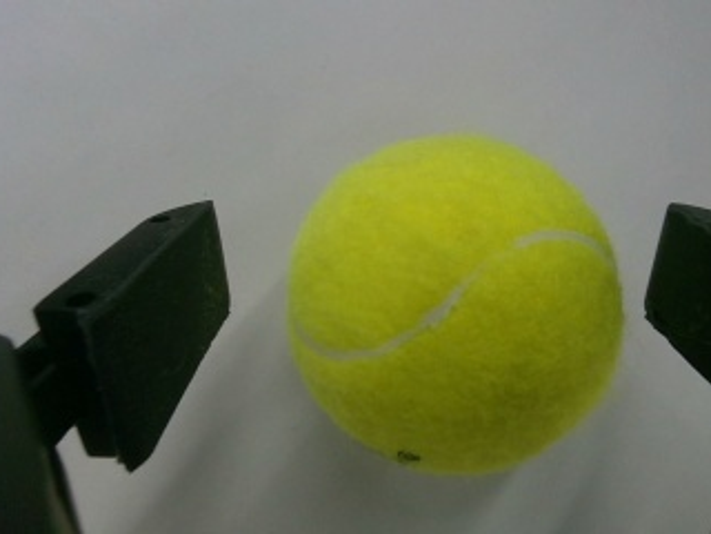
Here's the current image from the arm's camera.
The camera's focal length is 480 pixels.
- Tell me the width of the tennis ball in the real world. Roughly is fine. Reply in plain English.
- Close to 2 in.
